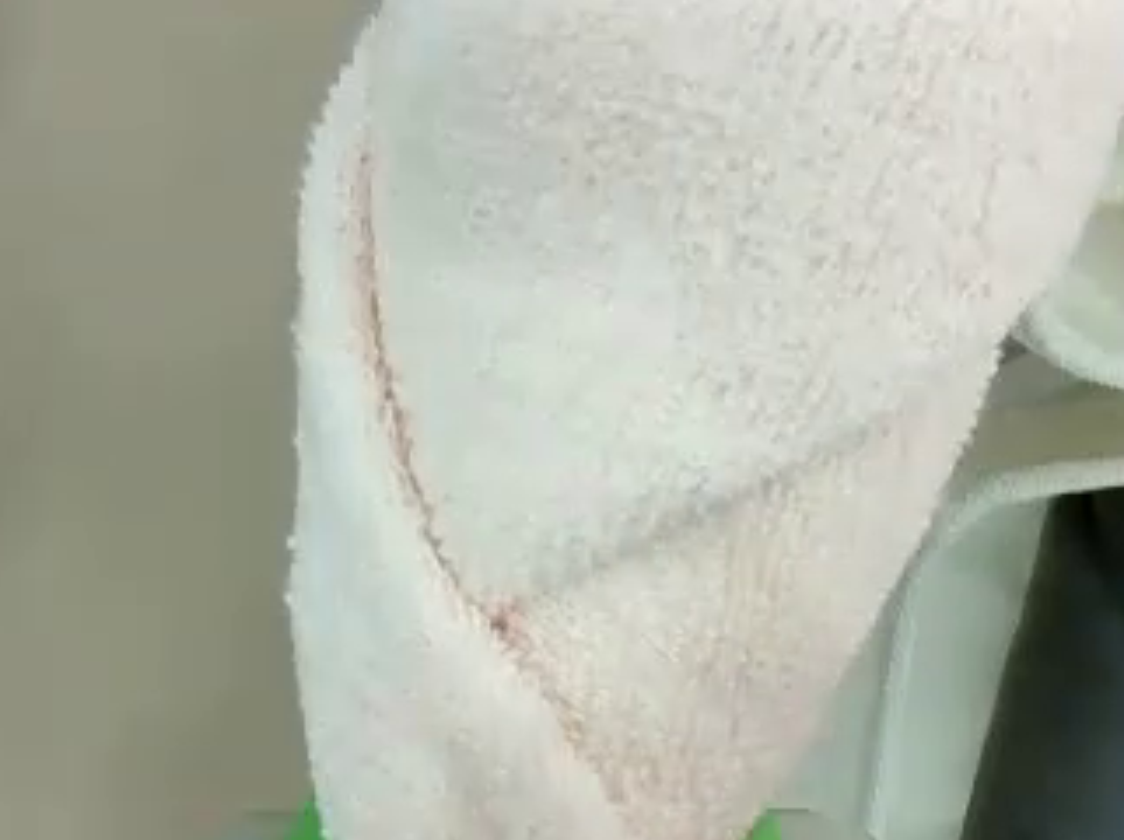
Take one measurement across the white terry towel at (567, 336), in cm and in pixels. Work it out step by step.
Actual span ≈ 5.8 cm
Opposite edges: (303, 245), (945, 466)
Apparent span = √((945 − 303)² + (466 − 245)²) = 679 px
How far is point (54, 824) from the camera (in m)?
0.367
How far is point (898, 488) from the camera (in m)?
0.103
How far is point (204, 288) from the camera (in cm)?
32.7
